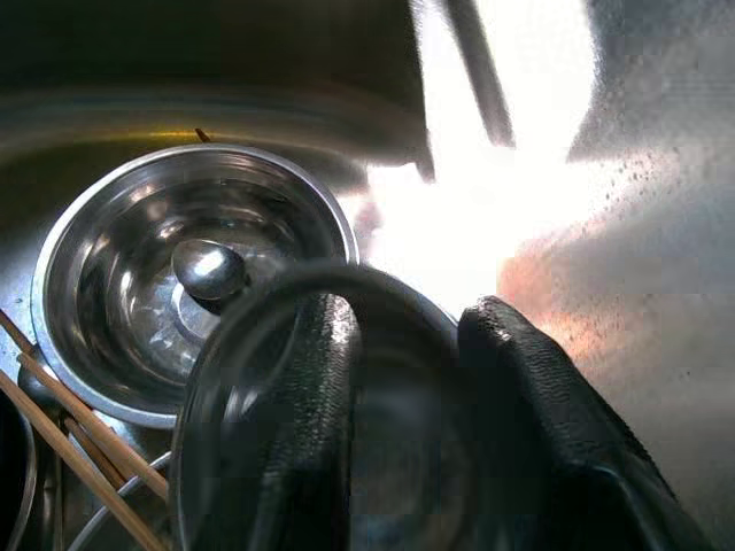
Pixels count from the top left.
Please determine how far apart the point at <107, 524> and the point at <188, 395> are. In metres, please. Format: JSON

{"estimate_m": 0.102}

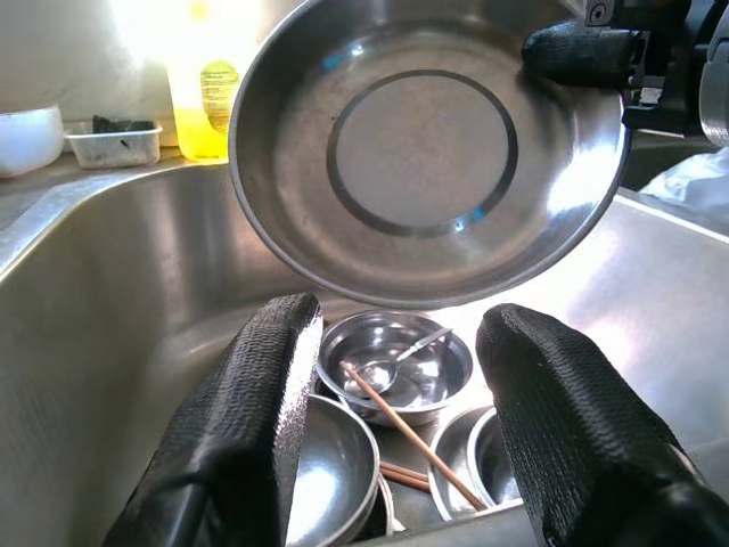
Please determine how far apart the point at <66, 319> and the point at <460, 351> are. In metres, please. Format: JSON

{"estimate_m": 0.346}

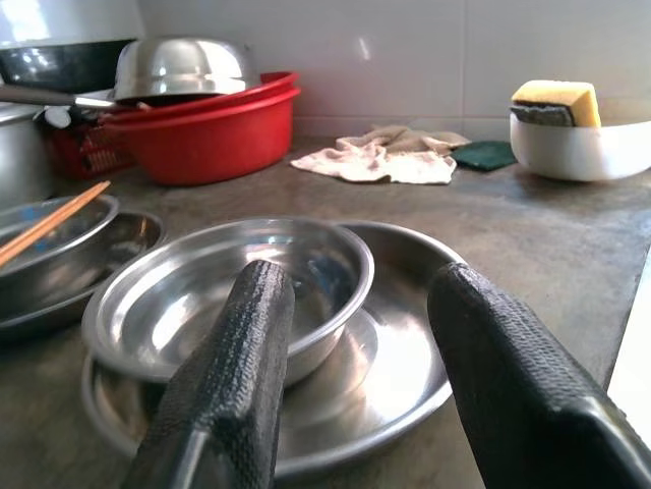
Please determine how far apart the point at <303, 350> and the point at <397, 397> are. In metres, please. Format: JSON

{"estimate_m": 0.050}

